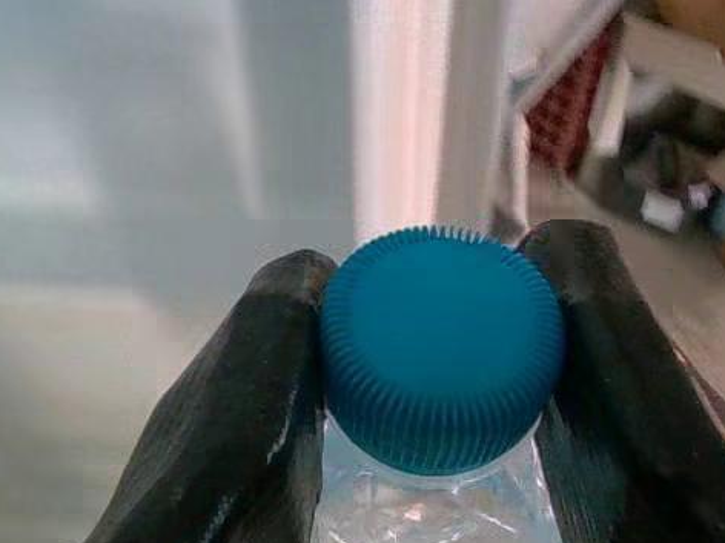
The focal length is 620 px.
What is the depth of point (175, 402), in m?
0.065
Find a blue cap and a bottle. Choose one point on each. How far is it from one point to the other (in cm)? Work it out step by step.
Blue cap: at (444, 339), depth ≈ 7.4 cm
Bottle: at (424, 382), depth ≈ 7.1 cm
Difference in the image plane ≈ 0.5 cm
Depth difference = 7.4 - 7.1 = 0.3 cm
Distance = sqrt(difference in the image plane^2 + depth difference^2) = sqrt(0.5^2 + 0.3^2) = 0.6 cm
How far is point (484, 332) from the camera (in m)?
0.074
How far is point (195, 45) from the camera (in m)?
0.255
